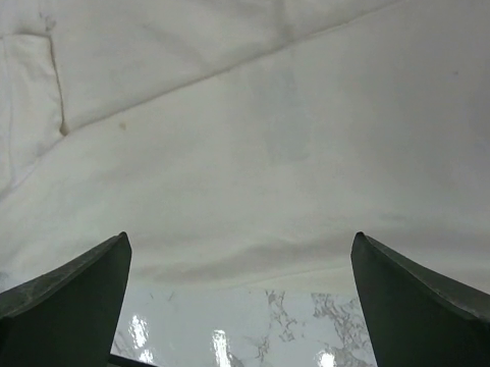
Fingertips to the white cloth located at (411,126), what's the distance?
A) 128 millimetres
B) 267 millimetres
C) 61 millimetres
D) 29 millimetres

A) 128 millimetres

